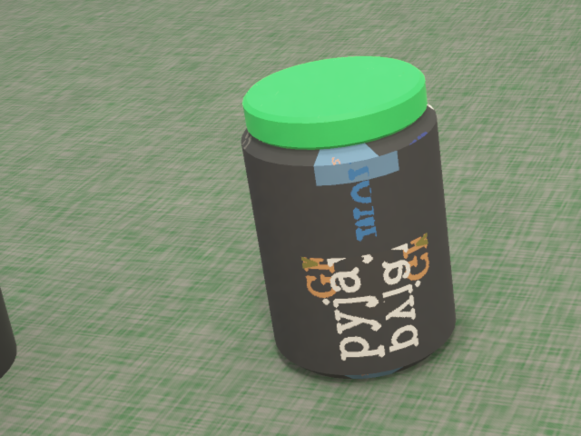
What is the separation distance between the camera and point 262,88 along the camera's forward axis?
539 millimetres

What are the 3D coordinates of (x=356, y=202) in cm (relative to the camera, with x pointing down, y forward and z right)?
(-0.7, 50.5, 2.8)

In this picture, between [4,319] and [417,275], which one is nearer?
[417,275]

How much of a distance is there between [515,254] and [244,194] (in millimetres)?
199

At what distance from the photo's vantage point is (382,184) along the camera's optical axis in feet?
1.66

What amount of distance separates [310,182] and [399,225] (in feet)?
0.15

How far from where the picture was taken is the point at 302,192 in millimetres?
507

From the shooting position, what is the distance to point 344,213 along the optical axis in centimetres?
50.7

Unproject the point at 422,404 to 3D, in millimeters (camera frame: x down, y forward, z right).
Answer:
(83, 524, 58)

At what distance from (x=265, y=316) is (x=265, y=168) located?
0.408 ft

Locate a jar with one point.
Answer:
[349,214]

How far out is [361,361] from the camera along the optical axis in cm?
53.8

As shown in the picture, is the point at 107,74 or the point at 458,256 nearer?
the point at 458,256

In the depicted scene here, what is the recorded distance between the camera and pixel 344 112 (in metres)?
0.49

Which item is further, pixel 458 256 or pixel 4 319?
pixel 458 256

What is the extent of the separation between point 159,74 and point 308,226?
545 millimetres

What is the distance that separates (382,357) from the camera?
0.54 metres

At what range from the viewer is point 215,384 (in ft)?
1.84
